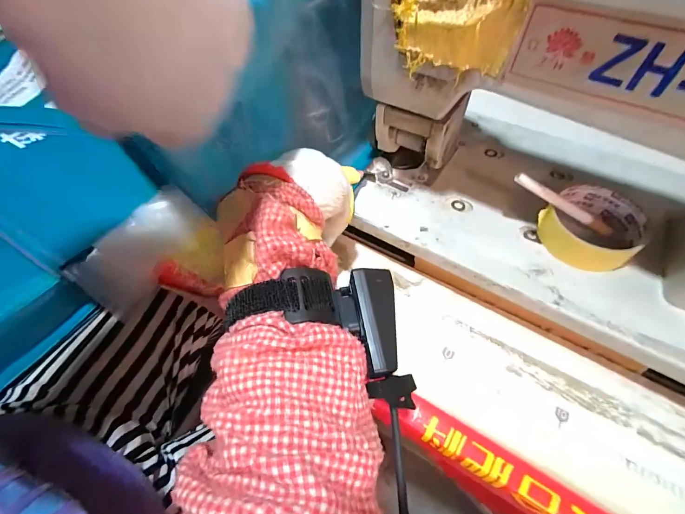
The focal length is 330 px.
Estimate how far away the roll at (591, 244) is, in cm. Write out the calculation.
Edges: (536, 228), (647, 228)
True size ~ 10.3 cm
Size in pixels = 647 - 536 = 111 px
Distance = focal length * true size / size in pixels = 330 * 10.3 / 111 = 30.6 cm
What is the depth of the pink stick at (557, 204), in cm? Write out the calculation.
Edges: (515, 175), (611, 233)
True size ~ 10.1 cm
Size in pixels = sqrt((611 - 515)**2 + (233 - 175)**2) = 112 px
Distance = focal length * true size / size in pixels = 330 * 10.1 / 112 = 29.8 cm
